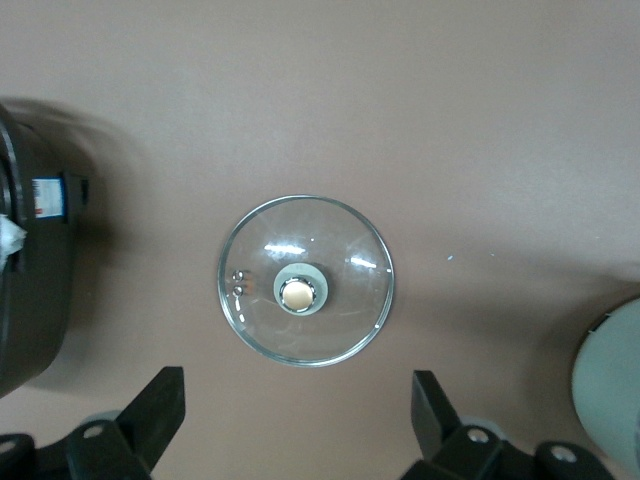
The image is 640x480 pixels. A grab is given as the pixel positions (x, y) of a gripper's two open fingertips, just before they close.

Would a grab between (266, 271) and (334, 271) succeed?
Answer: No

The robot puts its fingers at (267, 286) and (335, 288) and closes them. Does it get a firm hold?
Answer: Yes

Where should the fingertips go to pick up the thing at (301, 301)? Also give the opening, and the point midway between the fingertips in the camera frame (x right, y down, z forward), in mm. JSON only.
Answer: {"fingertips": [[277, 308], [327, 268]], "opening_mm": 86, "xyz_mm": [-27, 58, 508]}

